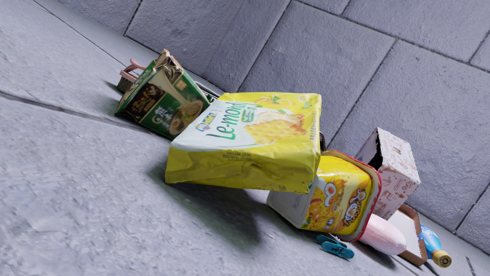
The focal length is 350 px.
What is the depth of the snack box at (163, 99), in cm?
54.9
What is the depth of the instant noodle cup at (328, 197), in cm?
49.5
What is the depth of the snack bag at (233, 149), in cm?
44.9
